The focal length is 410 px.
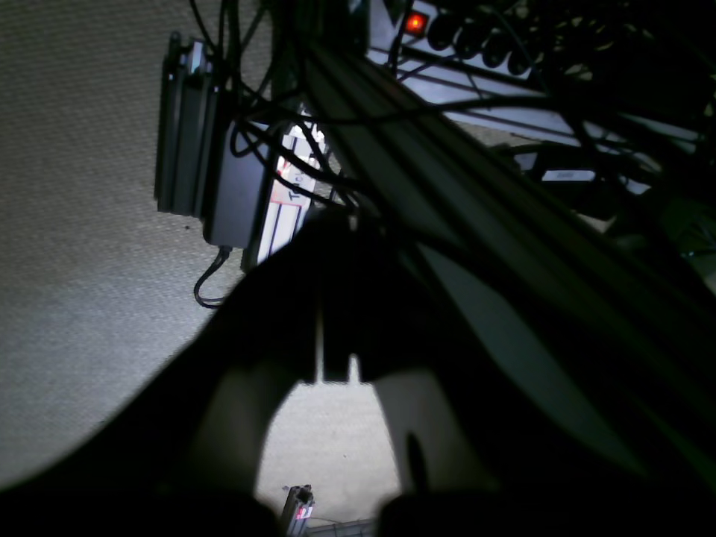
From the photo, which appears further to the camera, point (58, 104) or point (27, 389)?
point (27, 389)

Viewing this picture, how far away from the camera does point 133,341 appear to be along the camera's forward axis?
2.322 ft

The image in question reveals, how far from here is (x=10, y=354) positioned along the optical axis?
2.157 ft

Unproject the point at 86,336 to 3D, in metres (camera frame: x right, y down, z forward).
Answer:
(-0.471, 0.118, 0.676)

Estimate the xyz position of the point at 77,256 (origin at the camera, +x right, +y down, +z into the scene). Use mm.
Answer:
(-419, -17, 584)

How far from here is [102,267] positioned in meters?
0.603

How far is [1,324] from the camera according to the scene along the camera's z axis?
0.620 m

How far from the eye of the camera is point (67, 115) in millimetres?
472

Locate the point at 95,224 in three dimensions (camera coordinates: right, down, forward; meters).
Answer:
(-0.376, -0.064, 0.561)

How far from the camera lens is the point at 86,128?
1.591 ft

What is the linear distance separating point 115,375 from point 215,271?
30.6 cm

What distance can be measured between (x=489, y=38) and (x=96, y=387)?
880mm

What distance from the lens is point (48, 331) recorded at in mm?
650

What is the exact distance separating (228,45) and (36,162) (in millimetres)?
286

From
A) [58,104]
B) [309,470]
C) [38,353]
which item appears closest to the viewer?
[58,104]

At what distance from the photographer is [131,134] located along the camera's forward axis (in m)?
0.503

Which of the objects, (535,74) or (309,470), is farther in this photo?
(309,470)

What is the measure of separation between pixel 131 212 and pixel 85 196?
2.34 inches

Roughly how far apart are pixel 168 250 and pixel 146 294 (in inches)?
3.86

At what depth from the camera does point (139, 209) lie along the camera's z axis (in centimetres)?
56.5

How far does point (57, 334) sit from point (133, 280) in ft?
0.590

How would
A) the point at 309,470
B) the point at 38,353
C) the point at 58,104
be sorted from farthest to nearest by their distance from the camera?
the point at 309,470, the point at 38,353, the point at 58,104

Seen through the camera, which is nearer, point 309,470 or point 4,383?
point 4,383
